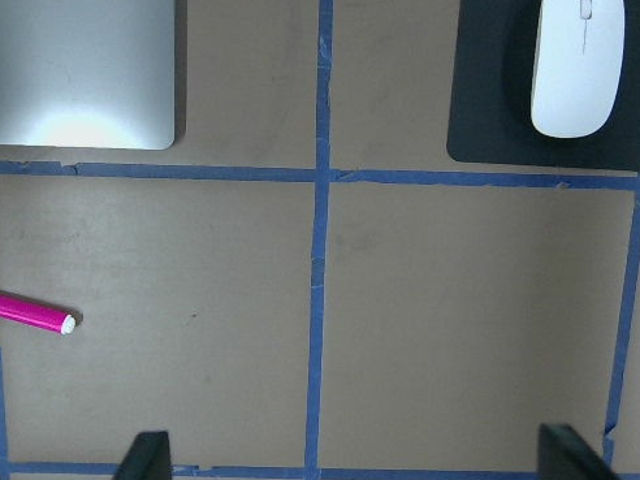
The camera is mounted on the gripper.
the spot at x=24, y=103 depth value = 0.42 m
camera-to-spot at x=276, y=154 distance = 0.44 m
the spot at x=293, y=5 z-depth = 0.42 m
Distance (the spot at x=293, y=5, the spot at x=554, y=34) = 0.18 m
the spot at x=72, y=80 depth estimate = 0.41 m
